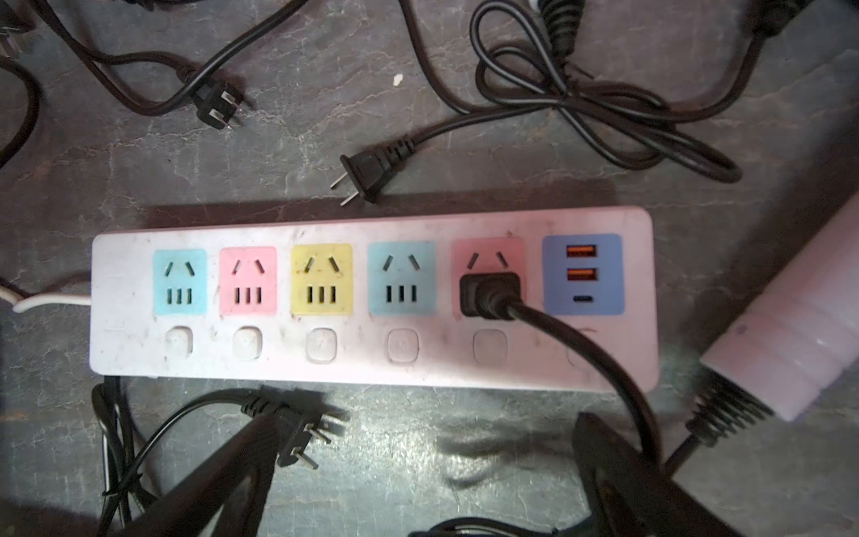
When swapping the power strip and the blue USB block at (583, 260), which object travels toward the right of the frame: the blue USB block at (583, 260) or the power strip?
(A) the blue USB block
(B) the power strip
B
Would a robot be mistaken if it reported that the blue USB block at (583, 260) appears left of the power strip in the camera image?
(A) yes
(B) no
A
